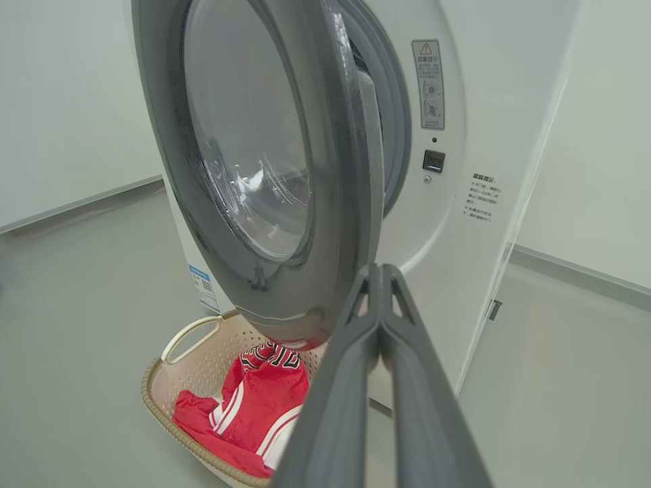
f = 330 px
am i right that point 243,460 is further from camera than point 526,179
yes
Point 202,280 or point 1,76: which one is farther away from the camera?
point 1,76
Camera distance of point 105,255 in mm? Leave out the unit.
922
